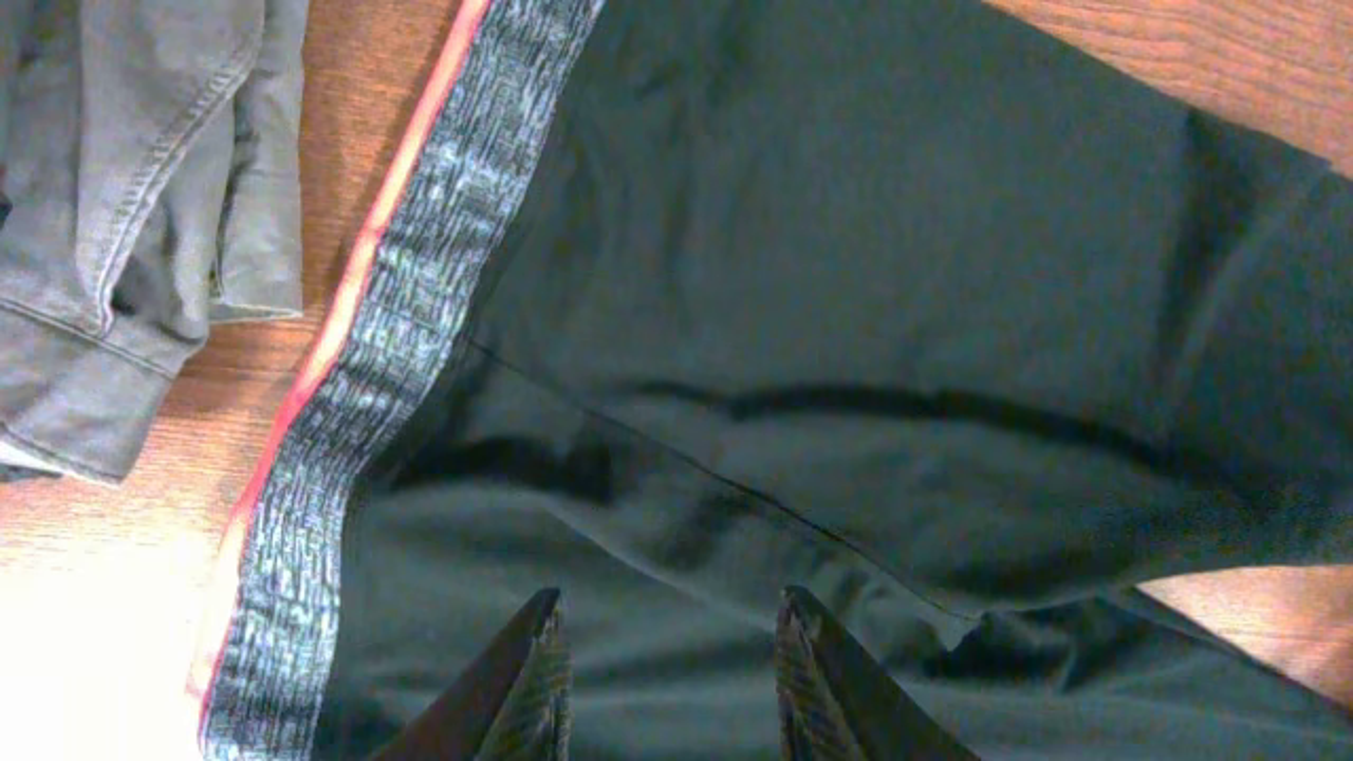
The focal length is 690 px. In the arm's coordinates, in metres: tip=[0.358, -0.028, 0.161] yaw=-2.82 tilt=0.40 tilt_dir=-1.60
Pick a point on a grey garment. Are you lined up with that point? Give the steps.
Grey garment: pixel (149, 83)
Where the gripper would land: (612, 432)
Gap right in the picture ≈ -0.132 m
Gap up in the picture ≈ 0.107 m
Picture right, in the arm's axes = (cos(yaw), sin(yaw)) = (cos(-2.82), sin(-2.82)) = (-0.949, -0.316)
Picture up, in the arm's axes = (-sin(yaw), cos(yaw)) = (0.316, -0.949)
Move = gap right × picture right + gap up × picture up = -0.132 × (-0.949, -0.316) + 0.107 × (0.316, -0.949) = (0.159, -0.060) m
Goal = tip + move = (0.358, -0.028) + (0.159, -0.060) = (0.517, -0.088) m
Distance to move = √(0.159² + (-0.060)²) = 0.170 m
Lined up (within 0.02 m)? 0.170 ≥ 0.02, so no
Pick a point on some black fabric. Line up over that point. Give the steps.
Black fabric: pixel (903, 356)
Where the gripper would land: (612, 432)
Gap right in the picture ≈ 0.118 m
Gap up in the picture ≈ 0.029 m
Picture right, in the arm's axes = (cos(yaw), sin(yaw)) = (cos(-2.82), sin(-2.82)) = (-0.949, -0.316)
Picture up, in the arm's axes = (-sin(yaw), cos(yaw)) = (0.316, -0.949)
Move = gap right × picture right + gap up × picture up = 0.118 × (-0.949, -0.316) + 0.029 × (0.316, -0.949) = (-0.103, -0.065) m
Goal = tip + move = (0.358, -0.028) + (-0.103, -0.065) = (0.255, -0.093) m
Distance to move = √((-0.103)² + (-0.065)²) = 0.122 m
Lined up before the move (within 0.02 m)? 0.122 ≥ 0.02, so no
